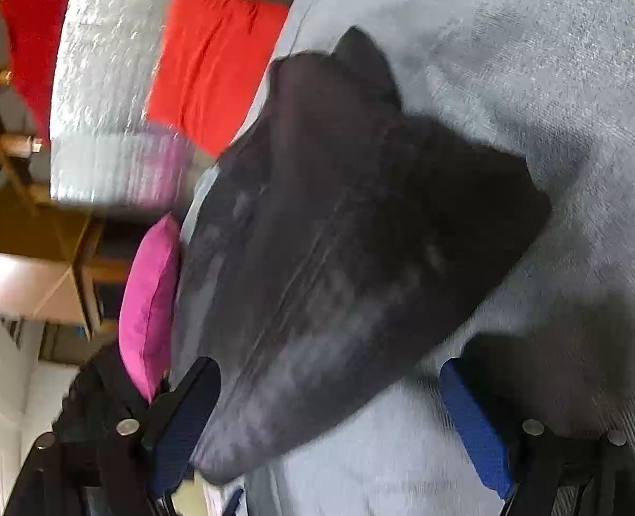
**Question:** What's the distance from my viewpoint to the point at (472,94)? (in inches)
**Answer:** 4.6 inches.

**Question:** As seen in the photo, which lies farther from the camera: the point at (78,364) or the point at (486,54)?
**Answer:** The point at (78,364).

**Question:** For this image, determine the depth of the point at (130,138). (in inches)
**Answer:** 32.1 inches.

